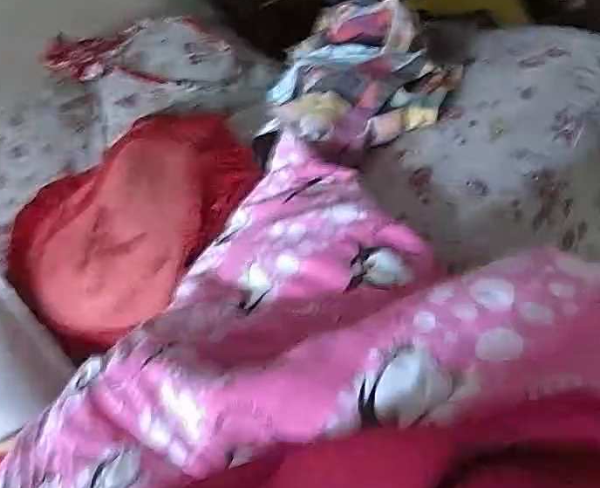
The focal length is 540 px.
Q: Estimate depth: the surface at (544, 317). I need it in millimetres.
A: 218mm
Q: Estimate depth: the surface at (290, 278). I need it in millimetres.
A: 408mm
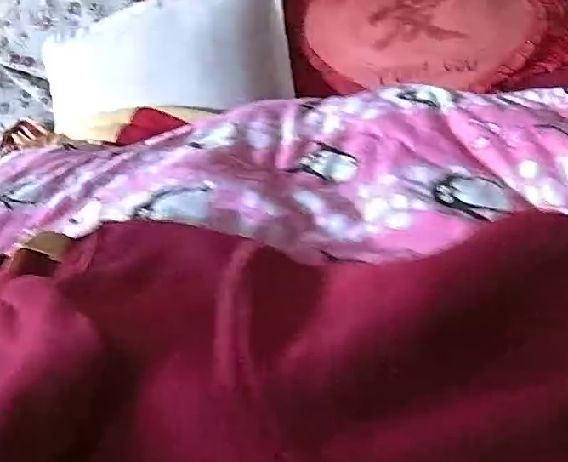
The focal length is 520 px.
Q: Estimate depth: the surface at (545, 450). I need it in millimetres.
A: 140mm
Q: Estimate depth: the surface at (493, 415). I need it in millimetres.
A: 149mm
